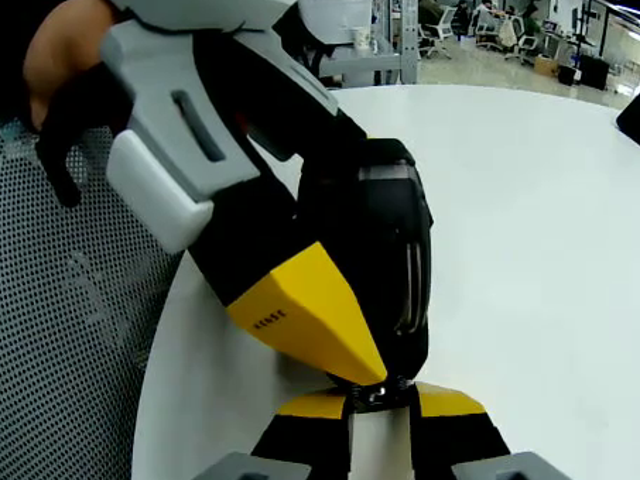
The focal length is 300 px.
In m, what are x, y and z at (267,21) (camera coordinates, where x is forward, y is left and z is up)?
(0.118, 0.031, 0.106)

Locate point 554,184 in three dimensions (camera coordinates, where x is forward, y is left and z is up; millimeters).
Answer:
(194, -196, 50)

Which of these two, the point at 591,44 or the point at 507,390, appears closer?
the point at 507,390

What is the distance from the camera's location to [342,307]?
0.077 metres

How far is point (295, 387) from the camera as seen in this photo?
127 mm

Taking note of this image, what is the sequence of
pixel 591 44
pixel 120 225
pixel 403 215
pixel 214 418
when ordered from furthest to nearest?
pixel 591 44, pixel 120 225, pixel 214 418, pixel 403 215

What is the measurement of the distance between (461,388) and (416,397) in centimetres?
3.6

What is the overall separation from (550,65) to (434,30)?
5.372 ft

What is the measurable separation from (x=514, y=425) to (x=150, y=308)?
230mm

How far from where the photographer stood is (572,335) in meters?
0.109

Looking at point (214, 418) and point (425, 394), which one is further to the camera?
point (214, 418)

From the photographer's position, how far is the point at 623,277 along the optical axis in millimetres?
119

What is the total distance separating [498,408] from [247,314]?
11.1 cm

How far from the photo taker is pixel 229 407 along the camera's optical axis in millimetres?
124

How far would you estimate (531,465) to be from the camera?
3.9 cm

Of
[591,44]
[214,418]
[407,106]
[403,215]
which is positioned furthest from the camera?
[591,44]

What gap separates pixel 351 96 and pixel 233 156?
365 millimetres

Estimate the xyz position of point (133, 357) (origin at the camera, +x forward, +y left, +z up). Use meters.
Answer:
(0.163, 0.129, -0.076)

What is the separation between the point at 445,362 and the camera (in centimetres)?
12.0

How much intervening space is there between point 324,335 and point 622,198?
297mm

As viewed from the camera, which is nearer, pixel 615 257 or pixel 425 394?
pixel 425 394

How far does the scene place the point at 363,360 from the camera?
79 mm

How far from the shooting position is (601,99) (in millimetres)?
2160
